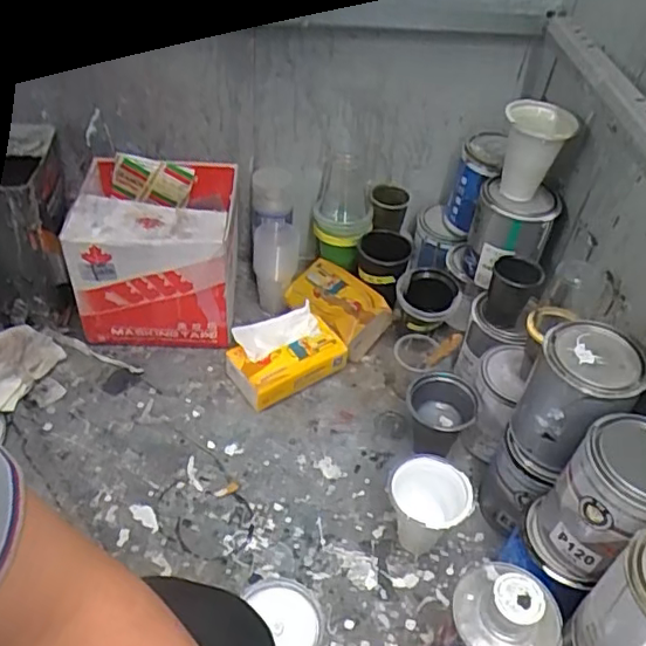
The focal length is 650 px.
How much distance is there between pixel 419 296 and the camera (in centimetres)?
104.1

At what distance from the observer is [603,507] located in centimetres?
59.0

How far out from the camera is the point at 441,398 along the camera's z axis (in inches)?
34.28

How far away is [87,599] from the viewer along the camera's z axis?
1.074 feet

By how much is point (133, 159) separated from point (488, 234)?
576 mm

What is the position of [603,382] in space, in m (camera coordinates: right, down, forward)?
(0.285, 0.060, 0.666)

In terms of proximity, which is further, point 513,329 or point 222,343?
point 222,343

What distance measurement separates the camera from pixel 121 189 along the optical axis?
1.074m

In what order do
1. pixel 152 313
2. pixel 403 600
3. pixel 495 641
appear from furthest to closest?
pixel 152 313
pixel 403 600
pixel 495 641

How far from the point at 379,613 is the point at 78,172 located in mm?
794

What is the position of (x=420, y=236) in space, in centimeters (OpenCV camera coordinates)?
(16.3, -14.4, 109.3)

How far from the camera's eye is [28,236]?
92.2 cm

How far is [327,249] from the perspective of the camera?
1108 millimetres

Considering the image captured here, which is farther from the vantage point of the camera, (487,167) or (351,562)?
(487,167)

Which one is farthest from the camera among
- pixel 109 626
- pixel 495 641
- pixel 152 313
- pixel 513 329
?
pixel 152 313

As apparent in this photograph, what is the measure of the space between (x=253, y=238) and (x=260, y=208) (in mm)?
50

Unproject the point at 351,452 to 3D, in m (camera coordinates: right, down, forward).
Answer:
(0.040, 0.180, 0.911)

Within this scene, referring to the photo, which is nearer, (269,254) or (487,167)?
(487,167)

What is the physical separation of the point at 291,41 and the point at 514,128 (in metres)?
0.327

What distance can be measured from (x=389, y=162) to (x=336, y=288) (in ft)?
0.784

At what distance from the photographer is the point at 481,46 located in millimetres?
1153

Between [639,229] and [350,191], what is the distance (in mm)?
466

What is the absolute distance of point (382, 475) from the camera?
88.8 centimetres
